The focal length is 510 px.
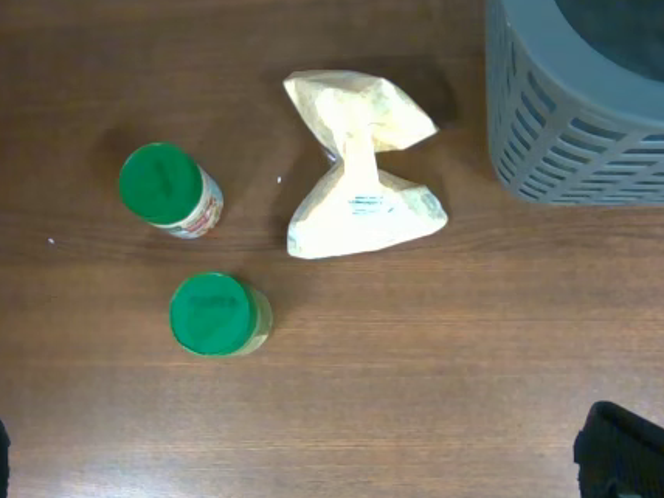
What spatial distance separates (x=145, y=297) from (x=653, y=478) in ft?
1.55

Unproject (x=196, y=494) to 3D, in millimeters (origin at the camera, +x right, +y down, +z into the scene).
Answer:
(-122, 221, 444)

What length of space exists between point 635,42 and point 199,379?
1.629ft

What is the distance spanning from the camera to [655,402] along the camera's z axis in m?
0.41

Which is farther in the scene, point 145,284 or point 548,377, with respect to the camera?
point 145,284

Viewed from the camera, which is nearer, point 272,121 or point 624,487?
point 624,487

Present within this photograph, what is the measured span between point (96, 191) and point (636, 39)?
1.743 feet

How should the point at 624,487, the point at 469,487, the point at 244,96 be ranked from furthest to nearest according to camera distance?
1. the point at 244,96
2. the point at 469,487
3. the point at 624,487

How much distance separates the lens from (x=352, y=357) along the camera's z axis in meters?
0.45

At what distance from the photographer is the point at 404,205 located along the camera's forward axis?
43.3 centimetres

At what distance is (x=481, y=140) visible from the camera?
475mm

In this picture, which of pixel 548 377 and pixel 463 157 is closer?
pixel 548 377

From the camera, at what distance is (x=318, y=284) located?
467 mm

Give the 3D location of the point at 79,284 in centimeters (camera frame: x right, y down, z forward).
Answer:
(-25.2, 3.6, 49.6)

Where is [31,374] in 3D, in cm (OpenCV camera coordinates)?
(-29.6, 12.4, 48.5)

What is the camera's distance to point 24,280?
50.5 centimetres

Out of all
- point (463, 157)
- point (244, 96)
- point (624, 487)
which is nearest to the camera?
point (624, 487)

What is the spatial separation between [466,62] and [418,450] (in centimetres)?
36.2

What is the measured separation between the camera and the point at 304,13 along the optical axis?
524mm

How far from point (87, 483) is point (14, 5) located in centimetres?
53.2

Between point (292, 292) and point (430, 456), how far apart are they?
188 mm

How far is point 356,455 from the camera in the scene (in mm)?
435

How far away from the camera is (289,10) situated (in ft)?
1.73
